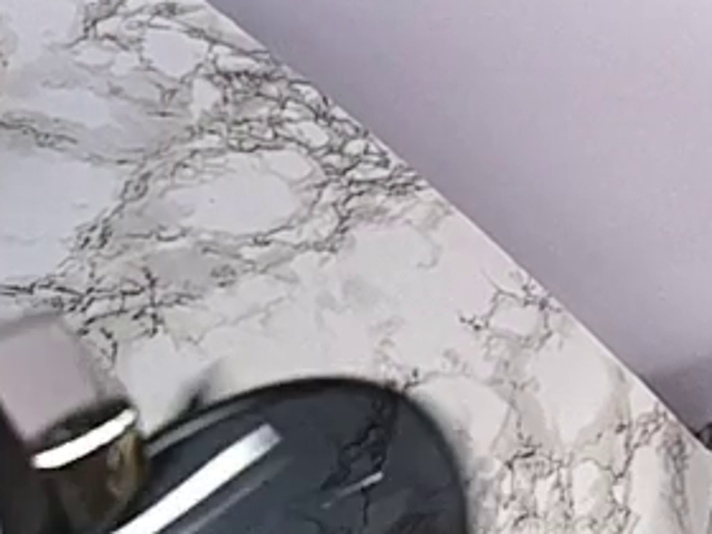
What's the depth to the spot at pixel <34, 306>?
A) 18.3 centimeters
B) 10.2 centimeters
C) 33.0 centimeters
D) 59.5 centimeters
C
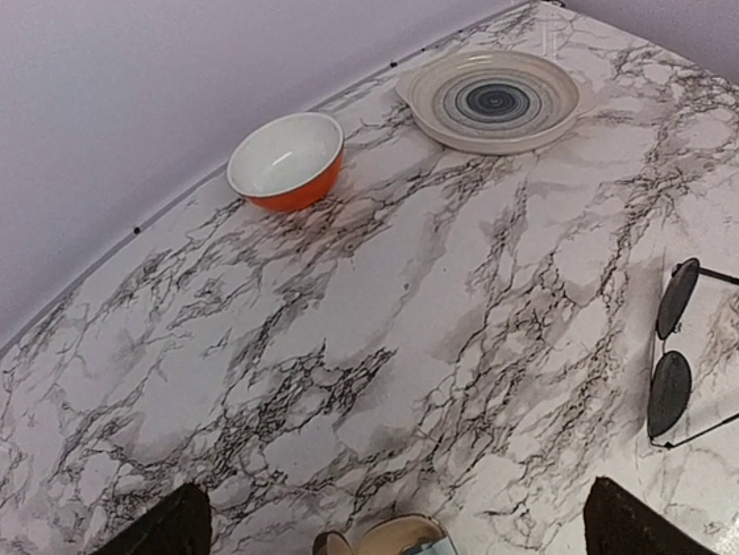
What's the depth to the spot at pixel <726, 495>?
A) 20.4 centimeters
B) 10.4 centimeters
A
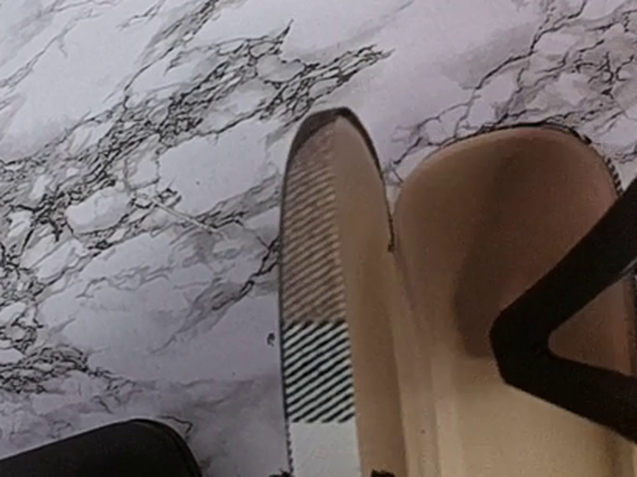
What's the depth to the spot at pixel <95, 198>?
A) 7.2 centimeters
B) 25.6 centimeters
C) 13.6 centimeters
B
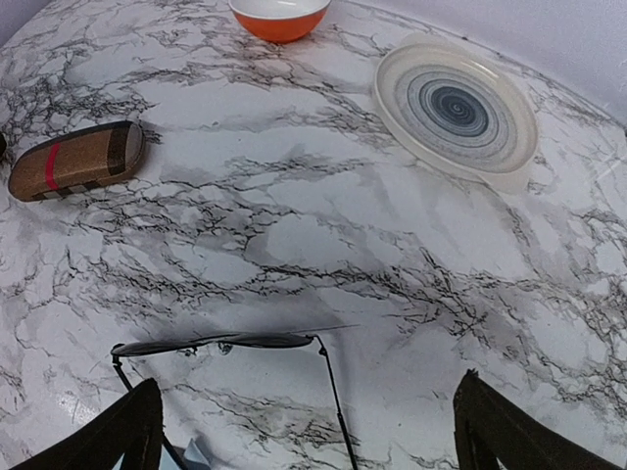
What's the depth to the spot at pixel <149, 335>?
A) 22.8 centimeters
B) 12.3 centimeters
A
